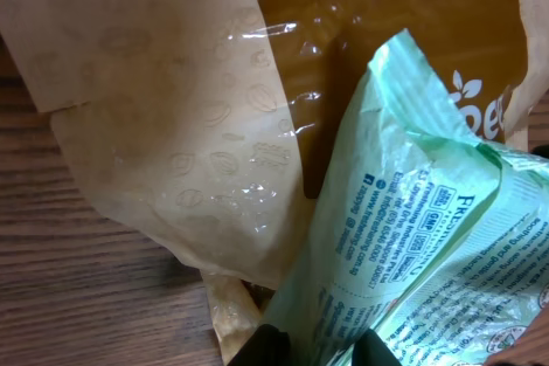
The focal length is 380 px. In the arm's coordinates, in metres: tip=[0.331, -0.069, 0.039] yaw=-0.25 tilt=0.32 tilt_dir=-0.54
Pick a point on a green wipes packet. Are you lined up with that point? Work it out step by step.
Green wipes packet: pixel (457, 223)
Where the gripper would land: (312, 345)
Offset right in the picture ≈ 0.026 m
Offset up in the picture ≈ 0.038 m
Picture right, in the arm's axes = (cos(yaw), sin(yaw)) = (cos(-0.25), sin(-0.25)) = (0.969, -0.247)
Picture up, in the arm's axes = (-sin(yaw), cos(yaw)) = (0.247, 0.969)
Move = offset right * picture right + offset up * picture up = 0.026 * (0.969, -0.247) + 0.038 * (0.247, 0.969) = (0.035, 0.030) m
Target = tip + move = (0.331, -0.069) + (0.035, 0.030) = (0.366, -0.039) m
Distance to move = sqrt(0.035^2 + 0.030^2) = 0.046 m
Lined up (within 0.02 m)? 0.046 >= 0.02, so no
